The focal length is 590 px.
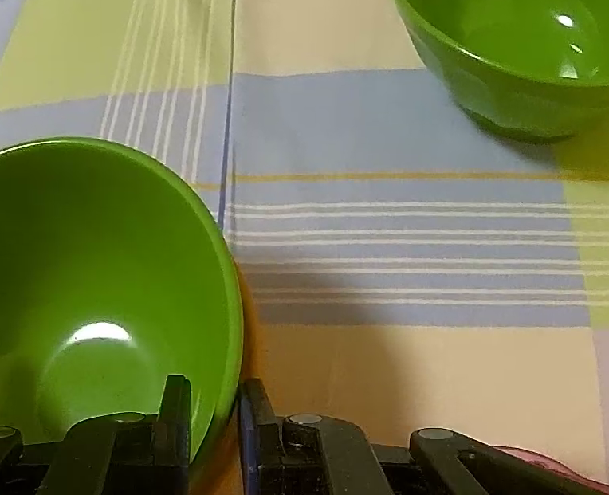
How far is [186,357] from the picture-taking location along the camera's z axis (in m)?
0.185

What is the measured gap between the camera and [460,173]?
28.0cm

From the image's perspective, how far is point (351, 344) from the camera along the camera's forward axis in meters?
0.249

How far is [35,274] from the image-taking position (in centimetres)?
19.6

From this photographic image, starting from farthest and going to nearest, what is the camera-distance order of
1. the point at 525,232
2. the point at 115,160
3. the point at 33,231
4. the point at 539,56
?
the point at 539,56 → the point at 525,232 → the point at 33,231 → the point at 115,160

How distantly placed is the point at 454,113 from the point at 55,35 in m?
0.274

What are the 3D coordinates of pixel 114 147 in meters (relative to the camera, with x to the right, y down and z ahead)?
(-0.055, -0.030, 0.166)

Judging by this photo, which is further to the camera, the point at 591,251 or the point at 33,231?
the point at 591,251

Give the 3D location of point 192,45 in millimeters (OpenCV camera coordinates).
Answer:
(-66, -124, 347)

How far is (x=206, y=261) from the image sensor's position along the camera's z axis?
158 mm

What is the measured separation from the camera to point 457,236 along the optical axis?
0.265 meters

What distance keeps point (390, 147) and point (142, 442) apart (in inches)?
8.88

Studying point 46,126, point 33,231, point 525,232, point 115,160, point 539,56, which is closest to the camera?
point 115,160

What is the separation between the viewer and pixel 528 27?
29.8 cm

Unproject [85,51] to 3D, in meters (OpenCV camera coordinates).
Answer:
(-0.141, -0.131, 0.360)

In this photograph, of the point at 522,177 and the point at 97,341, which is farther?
the point at 522,177

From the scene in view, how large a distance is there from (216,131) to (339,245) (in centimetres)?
9.7

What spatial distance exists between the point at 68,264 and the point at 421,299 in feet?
0.478

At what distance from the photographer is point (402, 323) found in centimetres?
25.0

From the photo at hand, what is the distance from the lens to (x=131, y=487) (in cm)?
8.6

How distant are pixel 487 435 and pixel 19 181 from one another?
7.81 inches

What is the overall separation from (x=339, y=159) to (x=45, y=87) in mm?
202

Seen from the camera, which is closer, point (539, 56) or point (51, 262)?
point (51, 262)
